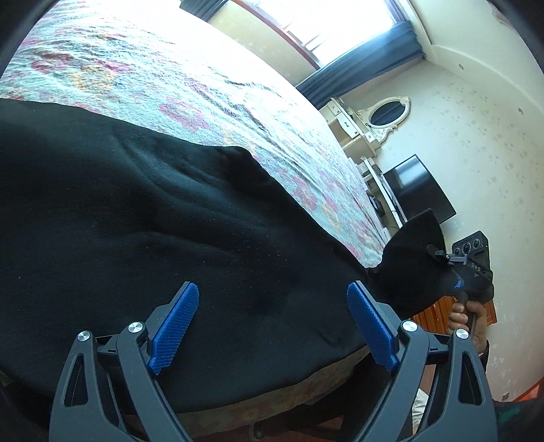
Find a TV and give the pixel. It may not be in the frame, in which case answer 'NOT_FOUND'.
(418, 190)
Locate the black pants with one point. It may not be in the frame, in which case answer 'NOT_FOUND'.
(136, 238)
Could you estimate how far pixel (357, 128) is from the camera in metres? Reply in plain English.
It's about 2.24 m away.
